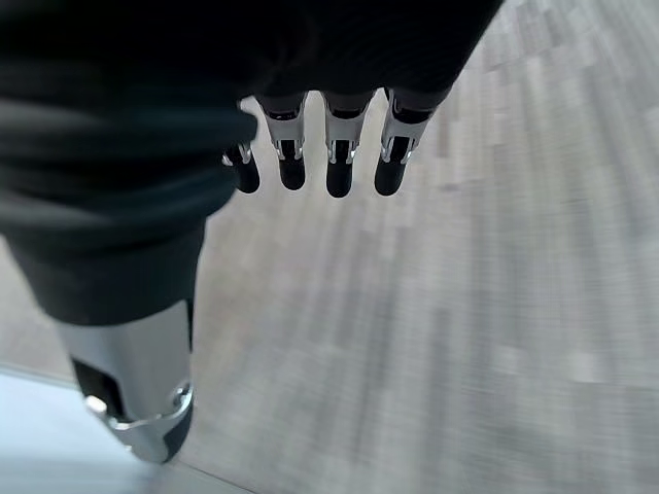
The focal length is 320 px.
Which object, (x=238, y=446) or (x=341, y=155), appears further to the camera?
(x=238, y=446)

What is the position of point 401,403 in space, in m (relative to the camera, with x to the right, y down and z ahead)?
(0.150, 0.248, 0.561)

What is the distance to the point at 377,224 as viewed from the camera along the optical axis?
77.1 cm

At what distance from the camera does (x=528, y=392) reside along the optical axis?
502 millimetres

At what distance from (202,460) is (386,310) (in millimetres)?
478

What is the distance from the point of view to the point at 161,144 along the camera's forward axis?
4.2 centimetres

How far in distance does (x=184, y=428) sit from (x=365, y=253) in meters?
0.692

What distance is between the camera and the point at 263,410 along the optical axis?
64.9 cm

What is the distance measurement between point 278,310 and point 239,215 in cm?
38.0

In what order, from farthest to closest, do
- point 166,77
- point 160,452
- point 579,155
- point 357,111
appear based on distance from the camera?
point 579,155 > point 357,111 > point 160,452 > point 166,77

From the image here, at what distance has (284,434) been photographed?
609mm

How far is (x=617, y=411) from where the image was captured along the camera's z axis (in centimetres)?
45.1

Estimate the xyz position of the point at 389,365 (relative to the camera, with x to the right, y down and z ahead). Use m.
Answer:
(0.140, 0.194, 0.599)

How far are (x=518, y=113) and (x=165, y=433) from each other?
95.2 cm

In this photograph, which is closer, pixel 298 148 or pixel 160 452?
pixel 160 452

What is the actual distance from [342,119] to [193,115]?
0.086 m

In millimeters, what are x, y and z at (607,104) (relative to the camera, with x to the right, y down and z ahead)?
(625, -333, 686)

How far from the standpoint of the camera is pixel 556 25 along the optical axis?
0.848m

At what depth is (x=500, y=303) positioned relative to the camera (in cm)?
58.1

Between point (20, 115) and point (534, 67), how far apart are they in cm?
108.1

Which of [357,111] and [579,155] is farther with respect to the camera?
[579,155]

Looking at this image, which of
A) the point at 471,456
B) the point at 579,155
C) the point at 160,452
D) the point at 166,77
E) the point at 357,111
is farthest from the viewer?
the point at 579,155

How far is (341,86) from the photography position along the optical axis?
0.063 m
